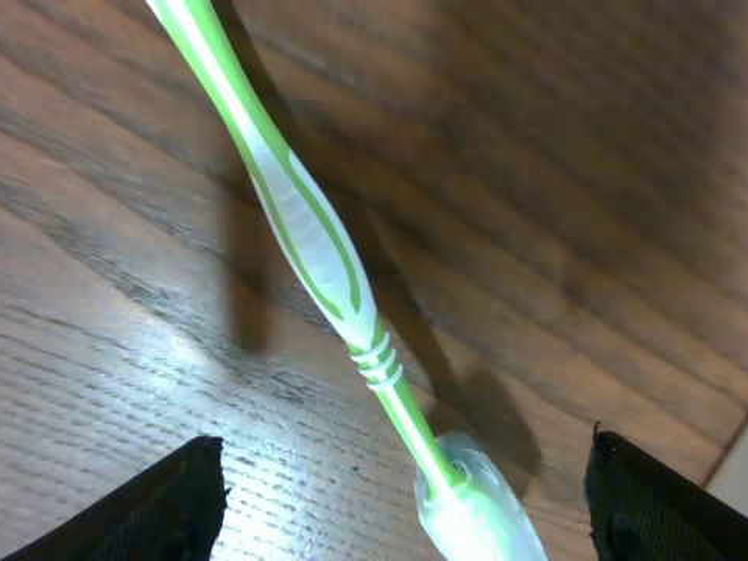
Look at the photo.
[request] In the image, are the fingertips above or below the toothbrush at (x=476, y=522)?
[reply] Above
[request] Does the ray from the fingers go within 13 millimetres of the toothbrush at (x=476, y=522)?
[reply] No
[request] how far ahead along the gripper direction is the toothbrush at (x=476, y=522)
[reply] 0.5 centimetres
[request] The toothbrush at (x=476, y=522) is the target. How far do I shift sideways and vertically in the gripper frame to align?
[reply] 1.9 centimetres right, then 2.4 centimetres down
